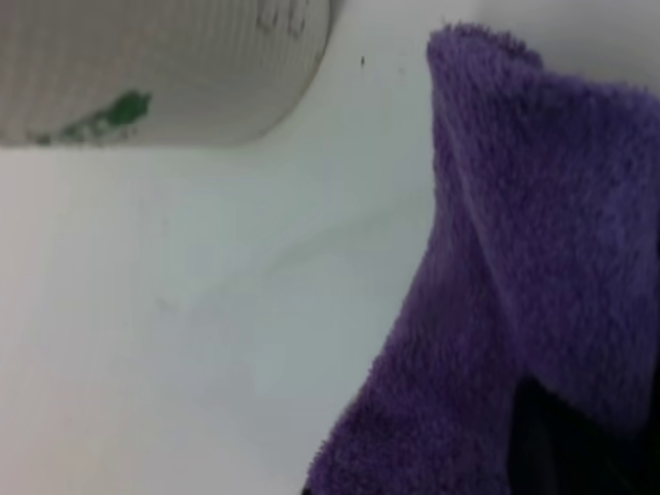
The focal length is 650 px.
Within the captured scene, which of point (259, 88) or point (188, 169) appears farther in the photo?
point (188, 169)

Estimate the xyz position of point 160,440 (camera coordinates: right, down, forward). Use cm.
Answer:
(-4.4, 5.0, 16.8)

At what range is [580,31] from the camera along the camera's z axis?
0.13m

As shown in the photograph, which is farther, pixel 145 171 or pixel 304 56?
pixel 145 171

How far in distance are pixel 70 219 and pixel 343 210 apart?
79 millimetres

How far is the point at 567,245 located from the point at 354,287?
0.06 m

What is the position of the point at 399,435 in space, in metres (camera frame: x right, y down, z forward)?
(0.012, 0.033, 0.116)

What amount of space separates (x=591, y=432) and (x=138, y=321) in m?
0.11

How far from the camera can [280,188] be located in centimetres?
15.4

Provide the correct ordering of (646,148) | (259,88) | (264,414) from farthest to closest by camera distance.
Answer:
(264,414)
(259,88)
(646,148)

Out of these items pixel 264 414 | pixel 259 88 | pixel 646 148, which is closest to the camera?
pixel 646 148

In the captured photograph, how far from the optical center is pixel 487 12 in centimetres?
13.5

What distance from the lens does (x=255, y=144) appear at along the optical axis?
0.509 ft

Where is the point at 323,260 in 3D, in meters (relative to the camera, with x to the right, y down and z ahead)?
(-0.001, 0.003, 0.150)

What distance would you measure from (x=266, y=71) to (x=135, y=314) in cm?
7.7

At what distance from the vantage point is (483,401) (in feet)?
0.38

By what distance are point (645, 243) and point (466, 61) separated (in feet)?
0.13

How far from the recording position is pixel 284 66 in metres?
0.13

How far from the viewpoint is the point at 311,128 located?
0.15m

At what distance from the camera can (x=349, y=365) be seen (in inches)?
5.86

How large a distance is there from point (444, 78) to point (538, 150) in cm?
1.9

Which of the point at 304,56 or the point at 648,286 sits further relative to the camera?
the point at 304,56

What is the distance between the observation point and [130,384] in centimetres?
17.1
